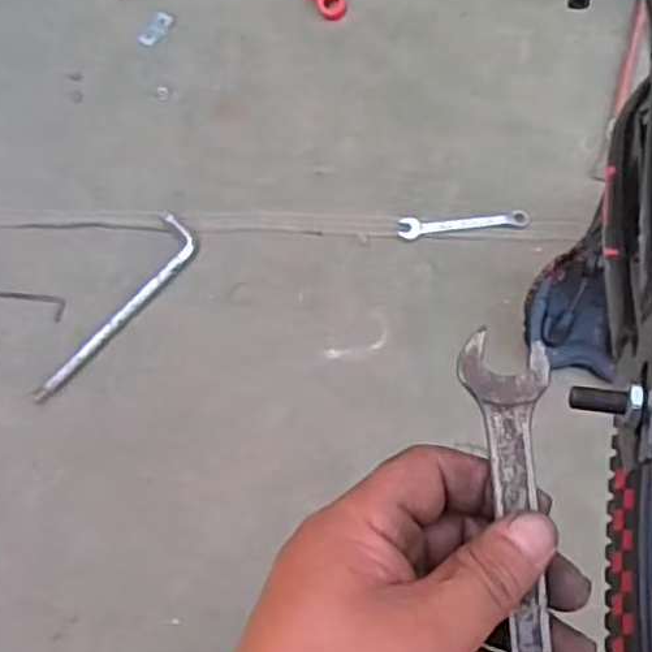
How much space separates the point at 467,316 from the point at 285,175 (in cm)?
27.0

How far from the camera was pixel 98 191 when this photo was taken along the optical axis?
3.144ft

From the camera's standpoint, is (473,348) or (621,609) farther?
(621,609)

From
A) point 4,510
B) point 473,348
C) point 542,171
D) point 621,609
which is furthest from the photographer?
point 542,171

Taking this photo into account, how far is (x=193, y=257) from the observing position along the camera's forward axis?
0.902 metres

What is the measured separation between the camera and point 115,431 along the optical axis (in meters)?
0.839

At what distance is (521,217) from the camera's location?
35.09 inches

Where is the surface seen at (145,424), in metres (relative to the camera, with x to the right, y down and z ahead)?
(-0.183, 0.101, 0.839)

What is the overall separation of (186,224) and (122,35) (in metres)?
0.303

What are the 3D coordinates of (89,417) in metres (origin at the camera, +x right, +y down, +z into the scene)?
(-0.241, 0.093, 0.844)

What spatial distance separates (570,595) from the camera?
0.264 metres

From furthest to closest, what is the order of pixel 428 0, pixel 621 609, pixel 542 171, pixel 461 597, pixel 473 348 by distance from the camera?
pixel 428 0 > pixel 542 171 > pixel 621 609 > pixel 473 348 > pixel 461 597

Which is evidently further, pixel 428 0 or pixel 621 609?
pixel 428 0

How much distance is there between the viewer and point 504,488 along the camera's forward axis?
26.9 cm

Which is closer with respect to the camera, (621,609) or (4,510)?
(621,609)

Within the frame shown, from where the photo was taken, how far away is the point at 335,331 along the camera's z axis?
86.2 centimetres

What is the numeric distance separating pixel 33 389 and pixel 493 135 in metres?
0.581

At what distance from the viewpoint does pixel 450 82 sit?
0.974 metres

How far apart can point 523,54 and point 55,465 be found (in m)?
0.720

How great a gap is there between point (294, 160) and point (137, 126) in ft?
0.658

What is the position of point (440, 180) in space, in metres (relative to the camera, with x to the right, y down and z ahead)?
(0.130, -0.165, 0.917)

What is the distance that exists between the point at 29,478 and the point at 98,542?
9.8 cm

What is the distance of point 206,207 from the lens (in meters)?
0.929
